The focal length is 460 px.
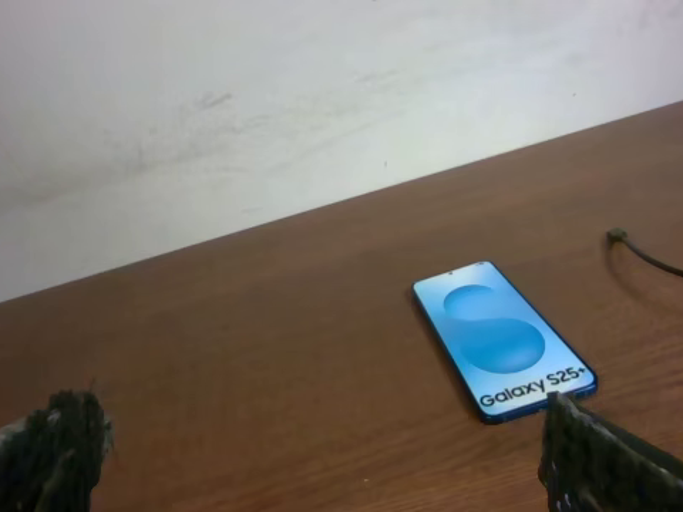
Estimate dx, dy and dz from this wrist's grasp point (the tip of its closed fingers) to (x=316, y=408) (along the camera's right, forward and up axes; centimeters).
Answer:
(-1.5, 23.2, -7.5)

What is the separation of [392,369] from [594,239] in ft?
0.74

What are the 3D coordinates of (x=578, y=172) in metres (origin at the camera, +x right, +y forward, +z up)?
(0.273, 0.535, 0.096)

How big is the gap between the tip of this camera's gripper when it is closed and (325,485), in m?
0.21

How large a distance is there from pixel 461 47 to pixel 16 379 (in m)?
0.62

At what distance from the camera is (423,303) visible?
389mm

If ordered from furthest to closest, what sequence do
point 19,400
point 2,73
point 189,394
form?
point 2,73, point 19,400, point 189,394

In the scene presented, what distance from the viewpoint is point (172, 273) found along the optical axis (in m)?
0.57

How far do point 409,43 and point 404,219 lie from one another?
0.700 feet

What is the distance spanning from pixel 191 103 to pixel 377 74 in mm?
228

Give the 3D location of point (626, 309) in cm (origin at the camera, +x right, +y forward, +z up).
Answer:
(20.7, 33.7, -3.9)

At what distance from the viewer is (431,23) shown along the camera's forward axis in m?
0.55

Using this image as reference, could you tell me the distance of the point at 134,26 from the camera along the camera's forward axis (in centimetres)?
50.3

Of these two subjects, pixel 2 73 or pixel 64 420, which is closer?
pixel 64 420

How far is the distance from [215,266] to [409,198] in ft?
0.84

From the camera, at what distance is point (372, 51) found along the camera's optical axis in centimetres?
55.2

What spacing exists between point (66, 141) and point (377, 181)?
393 millimetres

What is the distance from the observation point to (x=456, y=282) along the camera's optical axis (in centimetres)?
40.1

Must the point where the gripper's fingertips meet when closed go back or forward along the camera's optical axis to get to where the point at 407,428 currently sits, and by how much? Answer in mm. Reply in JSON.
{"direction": "forward", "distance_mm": 200}

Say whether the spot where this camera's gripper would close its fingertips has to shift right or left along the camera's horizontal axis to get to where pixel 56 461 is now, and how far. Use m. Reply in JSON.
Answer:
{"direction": "left", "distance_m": 0.046}

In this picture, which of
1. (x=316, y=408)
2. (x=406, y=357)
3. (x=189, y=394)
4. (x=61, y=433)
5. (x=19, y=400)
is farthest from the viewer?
(x=19, y=400)

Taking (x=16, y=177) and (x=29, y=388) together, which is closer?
(x=29, y=388)

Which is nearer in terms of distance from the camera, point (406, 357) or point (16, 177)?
point (406, 357)

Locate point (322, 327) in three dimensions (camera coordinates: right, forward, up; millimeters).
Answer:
(-17, 407, -63)

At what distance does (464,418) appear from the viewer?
291mm

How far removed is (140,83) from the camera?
530mm

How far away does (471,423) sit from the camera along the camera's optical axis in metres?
0.29
